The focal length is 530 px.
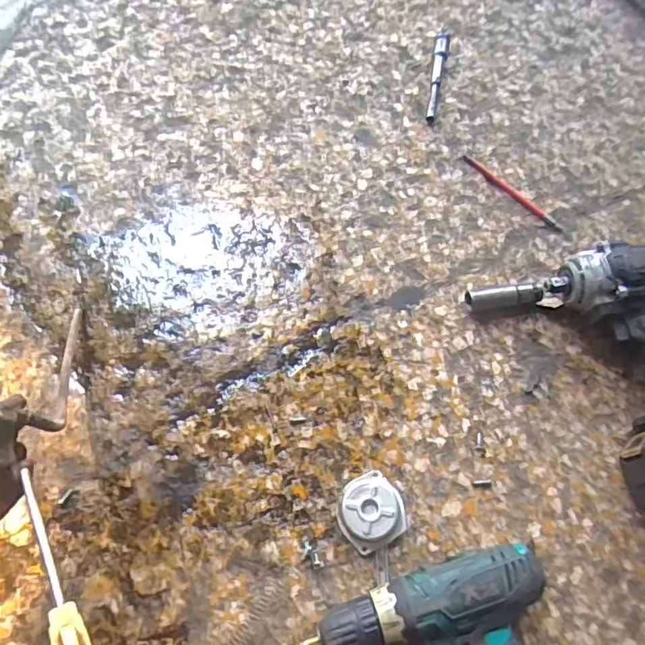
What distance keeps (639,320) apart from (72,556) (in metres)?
0.577

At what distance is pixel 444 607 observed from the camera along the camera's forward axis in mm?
421

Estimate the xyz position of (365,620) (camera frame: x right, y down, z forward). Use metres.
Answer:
(0.034, 0.236, 0.421)

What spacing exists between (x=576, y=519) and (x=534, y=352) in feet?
0.539

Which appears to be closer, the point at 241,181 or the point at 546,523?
the point at 546,523

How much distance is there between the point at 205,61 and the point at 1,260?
1.172 ft

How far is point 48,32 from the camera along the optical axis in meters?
0.717

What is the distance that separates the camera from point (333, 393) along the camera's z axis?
539mm

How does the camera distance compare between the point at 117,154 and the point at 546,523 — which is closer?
the point at 546,523

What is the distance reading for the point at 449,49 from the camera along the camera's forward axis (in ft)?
2.290

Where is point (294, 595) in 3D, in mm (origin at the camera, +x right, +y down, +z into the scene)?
(-25, 242, 472)

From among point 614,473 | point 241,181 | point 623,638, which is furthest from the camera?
point 241,181

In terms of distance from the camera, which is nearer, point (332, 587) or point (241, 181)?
point (332, 587)

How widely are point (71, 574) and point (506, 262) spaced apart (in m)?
0.535

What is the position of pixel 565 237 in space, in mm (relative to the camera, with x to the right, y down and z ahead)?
(275, -96, 603)

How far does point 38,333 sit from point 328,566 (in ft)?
1.243

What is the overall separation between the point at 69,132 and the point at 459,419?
1.877 ft

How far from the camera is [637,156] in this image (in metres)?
0.639

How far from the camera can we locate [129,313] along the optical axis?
0.568m

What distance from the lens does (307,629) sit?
18.11 inches

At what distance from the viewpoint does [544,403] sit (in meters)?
0.534

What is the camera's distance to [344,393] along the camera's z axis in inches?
21.20

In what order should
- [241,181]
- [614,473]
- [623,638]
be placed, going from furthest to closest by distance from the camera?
[241,181], [614,473], [623,638]
